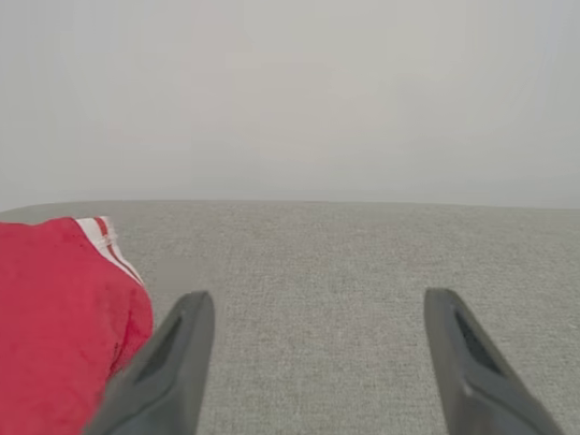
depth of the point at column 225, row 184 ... 0.535 meters.
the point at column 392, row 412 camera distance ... 0.234 meters.
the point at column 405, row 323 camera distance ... 0.280 meters.
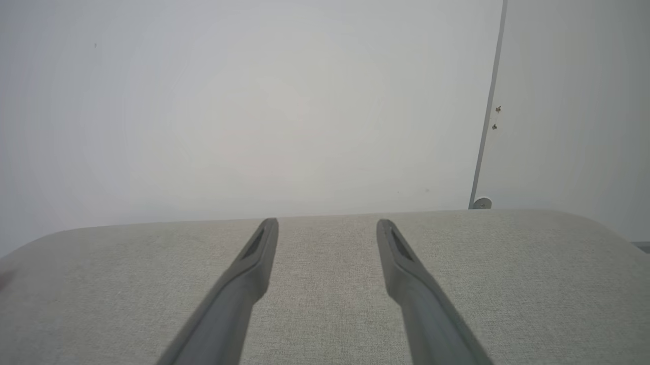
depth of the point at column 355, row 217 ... 0.415 meters.
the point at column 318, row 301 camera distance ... 0.259 meters.
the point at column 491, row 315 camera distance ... 0.229 meters.
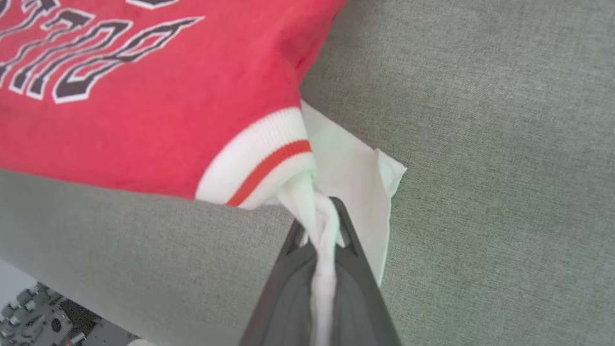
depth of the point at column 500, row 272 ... 0.159 meters.
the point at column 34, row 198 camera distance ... 0.263 meters.
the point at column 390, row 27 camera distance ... 0.168 meters.
